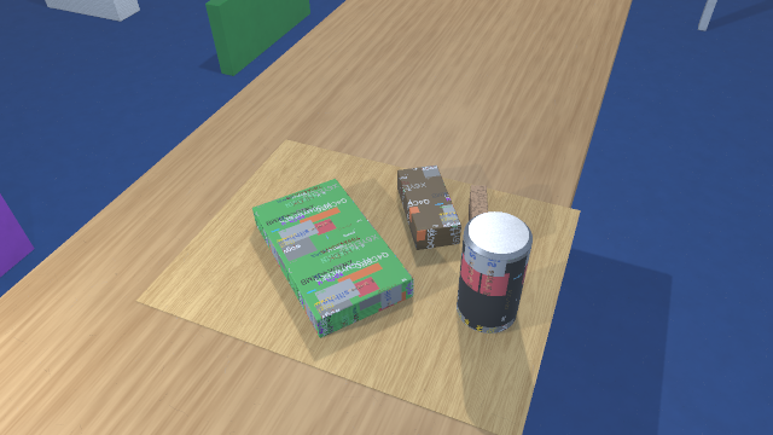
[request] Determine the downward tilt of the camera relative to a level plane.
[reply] 43 deg
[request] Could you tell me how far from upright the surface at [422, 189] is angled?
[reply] 90 deg
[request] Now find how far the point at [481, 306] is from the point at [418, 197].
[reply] 0.194 m
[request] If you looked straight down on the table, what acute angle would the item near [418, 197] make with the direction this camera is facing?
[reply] 9 deg
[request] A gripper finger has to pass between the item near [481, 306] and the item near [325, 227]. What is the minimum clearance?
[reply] 0.050 m
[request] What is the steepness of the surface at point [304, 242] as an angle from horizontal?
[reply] 0 deg
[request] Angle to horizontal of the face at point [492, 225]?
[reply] 0 deg
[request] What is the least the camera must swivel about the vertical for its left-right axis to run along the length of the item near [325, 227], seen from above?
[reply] 61 deg
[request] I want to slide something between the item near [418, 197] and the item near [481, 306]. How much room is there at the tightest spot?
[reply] 0.072 m
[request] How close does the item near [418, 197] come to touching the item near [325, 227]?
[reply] 0.041 m
